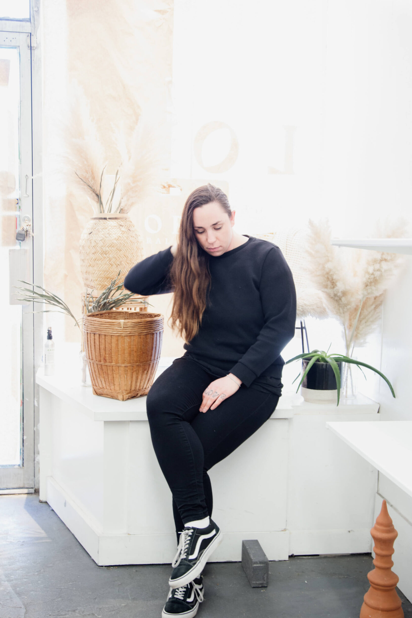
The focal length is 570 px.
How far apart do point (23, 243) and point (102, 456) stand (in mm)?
1085

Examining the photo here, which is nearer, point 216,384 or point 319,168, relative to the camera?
point 216,384

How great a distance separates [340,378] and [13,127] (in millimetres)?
1759

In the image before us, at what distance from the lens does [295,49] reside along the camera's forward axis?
2650 mm

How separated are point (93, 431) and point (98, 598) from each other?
0.54m

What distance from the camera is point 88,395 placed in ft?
6.95

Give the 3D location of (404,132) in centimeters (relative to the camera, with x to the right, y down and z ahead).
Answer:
(69, -61, 198)

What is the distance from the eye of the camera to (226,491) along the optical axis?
6.61ft

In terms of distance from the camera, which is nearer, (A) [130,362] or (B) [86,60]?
(A) [130,362]

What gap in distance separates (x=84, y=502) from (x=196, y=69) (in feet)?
6.27

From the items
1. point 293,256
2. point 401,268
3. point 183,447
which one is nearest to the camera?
point 183,447

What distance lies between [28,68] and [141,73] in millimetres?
486

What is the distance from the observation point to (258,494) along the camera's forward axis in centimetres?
202

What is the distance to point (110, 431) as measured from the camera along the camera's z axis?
1954 mm

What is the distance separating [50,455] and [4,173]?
126 cm

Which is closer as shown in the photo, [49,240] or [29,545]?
[29,545]

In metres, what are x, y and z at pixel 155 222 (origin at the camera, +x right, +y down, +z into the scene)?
(-0.23, -0.40, 2.64)

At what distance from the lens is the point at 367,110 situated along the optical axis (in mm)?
2273

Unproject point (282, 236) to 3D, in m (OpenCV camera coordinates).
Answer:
(0.34, -0.32, 2.50)

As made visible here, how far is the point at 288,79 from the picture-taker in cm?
266

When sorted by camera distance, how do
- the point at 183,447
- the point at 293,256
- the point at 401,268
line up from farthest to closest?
the point at 293,256
the point at 401,268
the point at 183,447

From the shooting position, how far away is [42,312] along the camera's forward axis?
256 centimetres

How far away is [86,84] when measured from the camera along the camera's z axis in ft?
8.28
